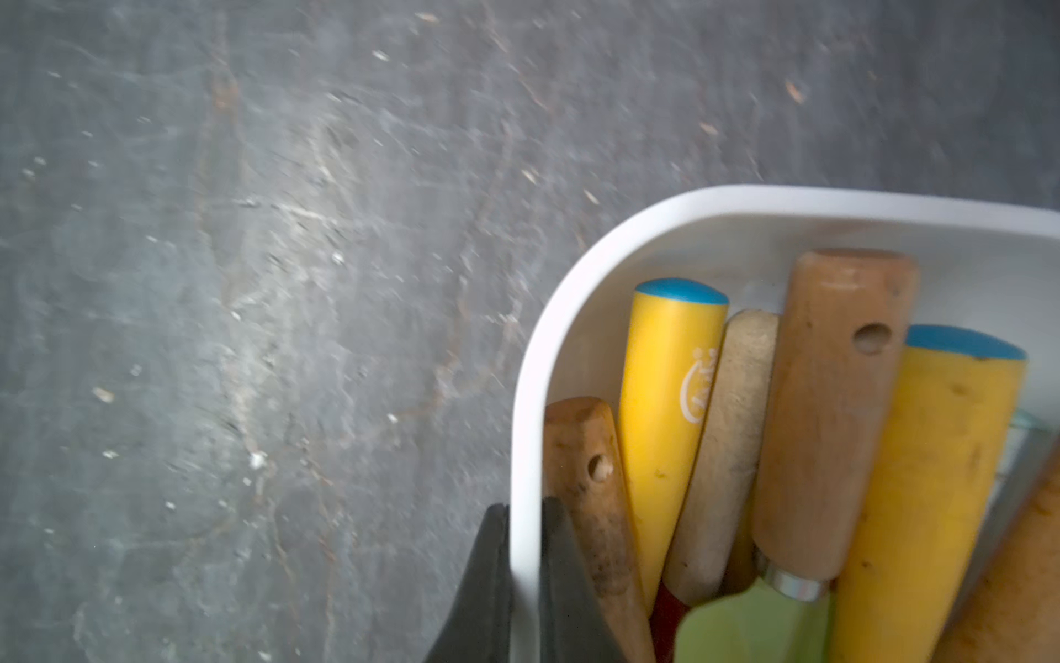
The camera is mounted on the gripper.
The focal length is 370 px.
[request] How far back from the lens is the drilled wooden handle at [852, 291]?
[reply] About 3.6 inches.
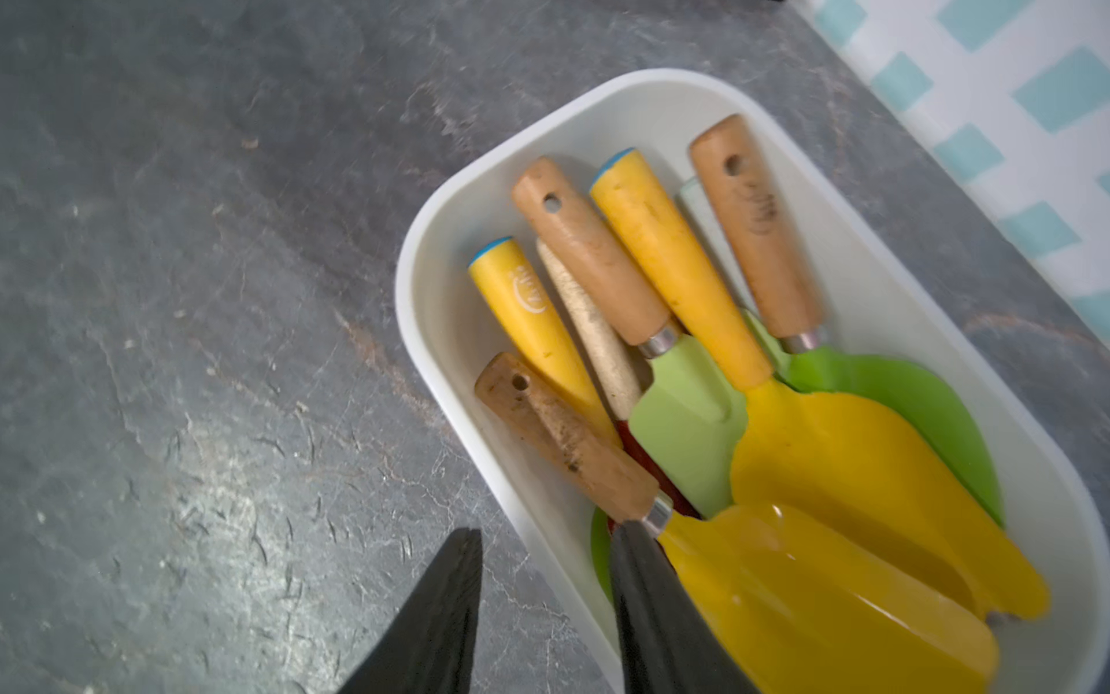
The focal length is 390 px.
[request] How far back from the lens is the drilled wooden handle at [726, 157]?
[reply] About 5.8 inches.
